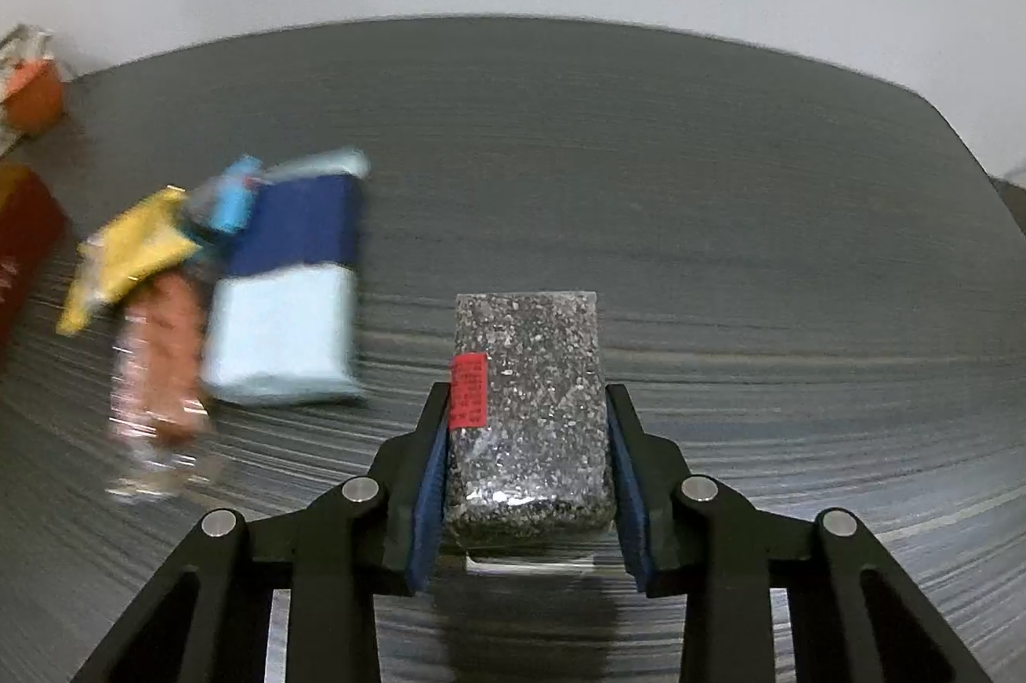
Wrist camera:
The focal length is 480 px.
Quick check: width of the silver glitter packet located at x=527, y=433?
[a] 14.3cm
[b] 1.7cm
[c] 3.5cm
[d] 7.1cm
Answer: [c] 3.5cm
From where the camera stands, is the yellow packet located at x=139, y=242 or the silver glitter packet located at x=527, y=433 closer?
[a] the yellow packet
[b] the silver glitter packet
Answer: [b] the silver glitter packet
